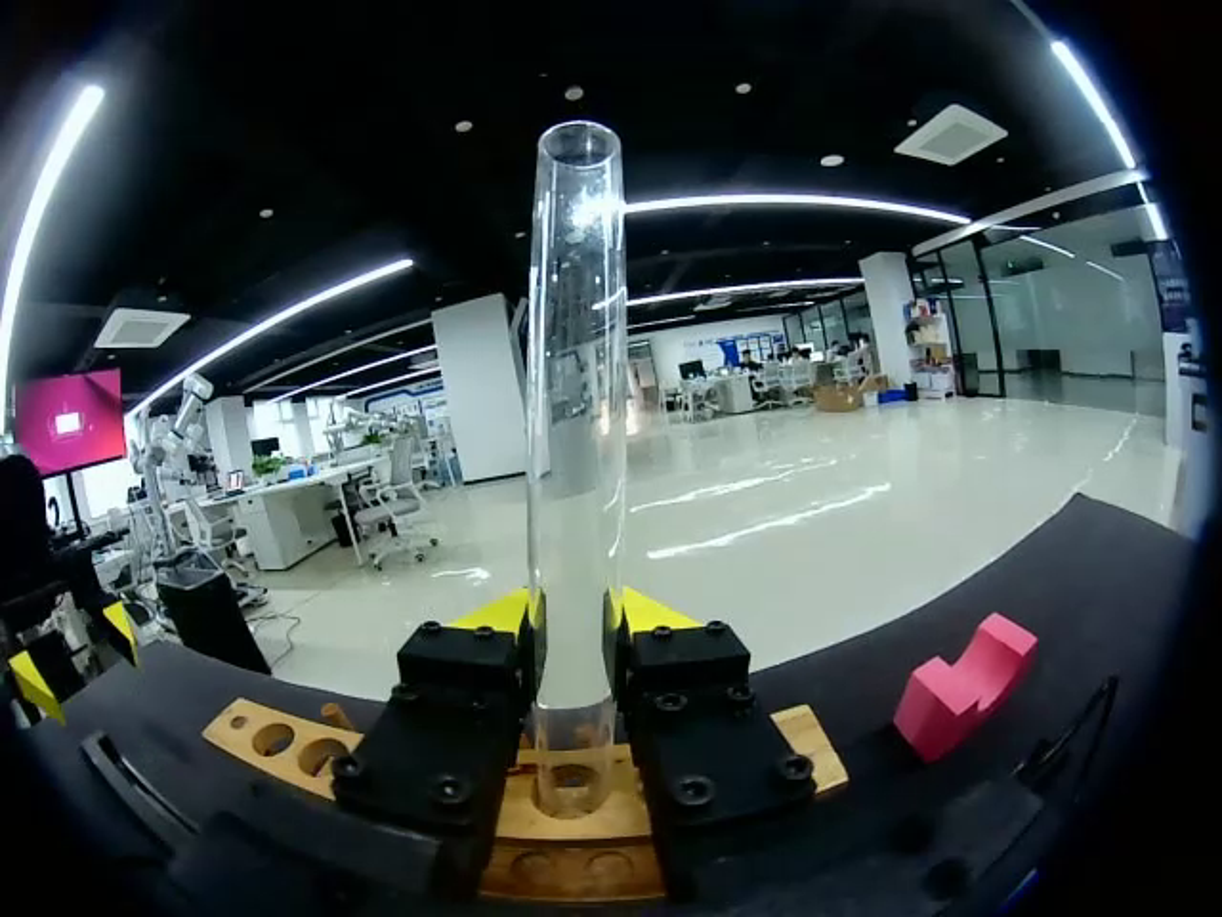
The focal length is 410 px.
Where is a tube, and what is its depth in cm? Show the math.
Position in the image: (579, 297)
Endpoints: (527, 469), (625, 469)
Apparent span = 625 - 527 = 98 px
True span ≈ 2.1 cm
Depth = focal length * true span / apparent span = 410 * 2.1 / 98 = 8.8 cm
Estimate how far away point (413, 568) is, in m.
2.56
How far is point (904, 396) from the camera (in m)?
4.64
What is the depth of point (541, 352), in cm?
8.6
